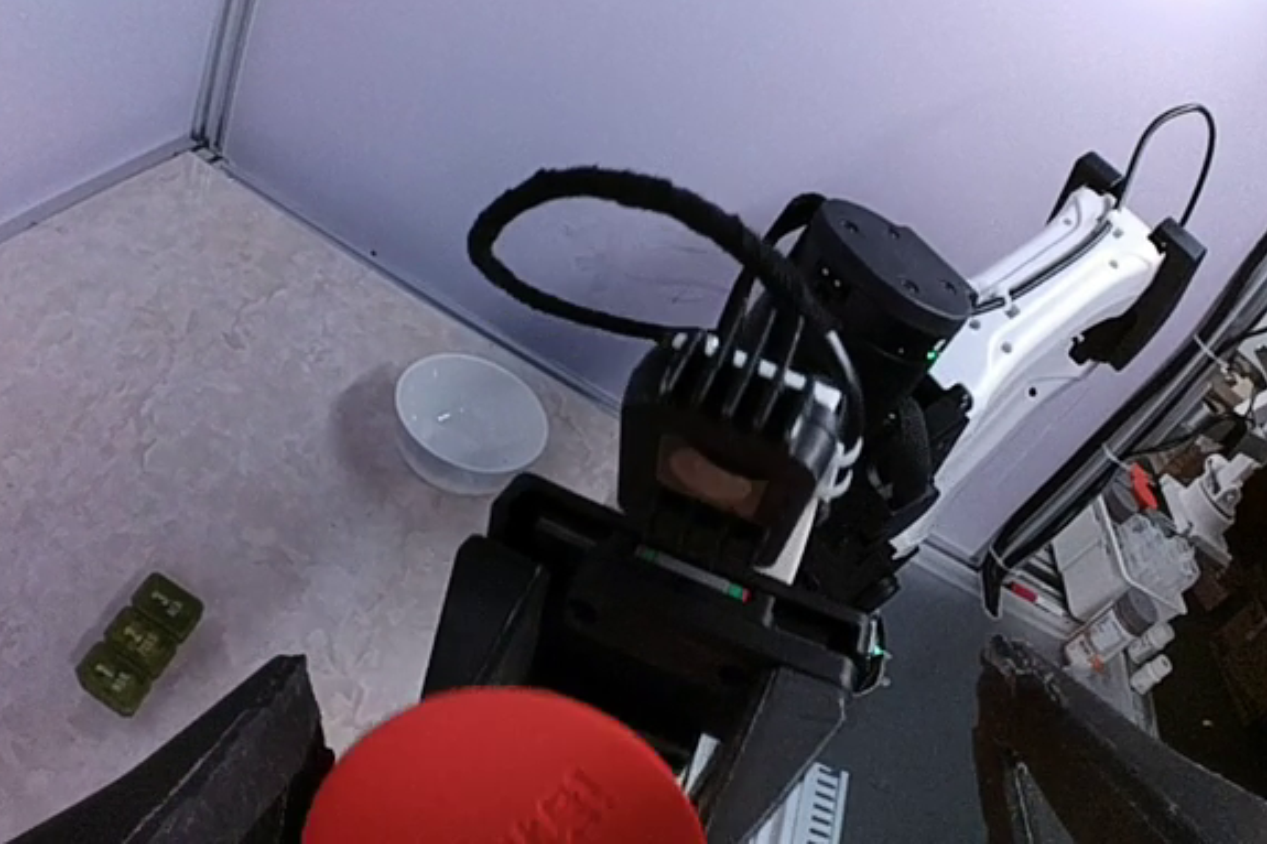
Let me know whether the white bowl exceeds 20 centimeters in width.
no
Where along the depth axis is the white bowl, counting from the camera? Answer in cm. Tell me briefly.
The z-distance from the camera to the white bowl is 59.0 centimeters.
